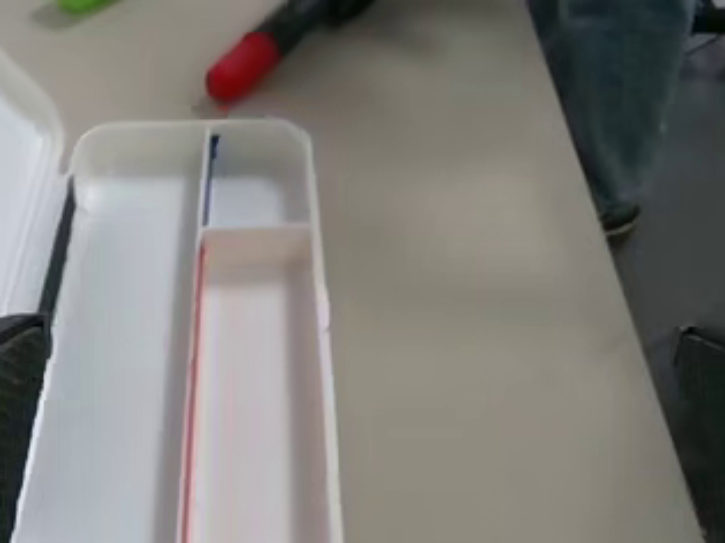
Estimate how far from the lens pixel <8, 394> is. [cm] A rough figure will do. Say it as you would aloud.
Nine centimetres
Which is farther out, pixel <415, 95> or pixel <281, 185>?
Pixel <415, 95>
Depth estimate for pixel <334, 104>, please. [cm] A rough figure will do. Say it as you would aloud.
Thirty-six centimetres
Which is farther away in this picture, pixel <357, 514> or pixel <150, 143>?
Pixel <150, 143>
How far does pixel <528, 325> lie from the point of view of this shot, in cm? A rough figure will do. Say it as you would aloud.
Twenty-eight centimetres
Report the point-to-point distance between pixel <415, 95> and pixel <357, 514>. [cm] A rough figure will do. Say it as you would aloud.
Nineteen centimetres
